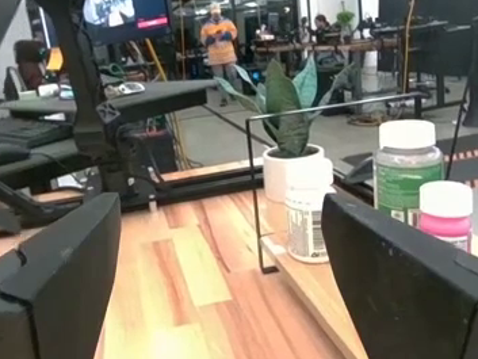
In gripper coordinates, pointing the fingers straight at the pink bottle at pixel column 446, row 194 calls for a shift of 19.9 centimeters right and 11.3 centimeters down.
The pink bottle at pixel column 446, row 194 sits 31.4 centimeters from the gripper's fingertips.
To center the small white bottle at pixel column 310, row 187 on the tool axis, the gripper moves 10.5 centimeters right and 13.4 centimeters down.
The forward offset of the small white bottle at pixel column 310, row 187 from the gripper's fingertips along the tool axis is 26.7 centimeters.
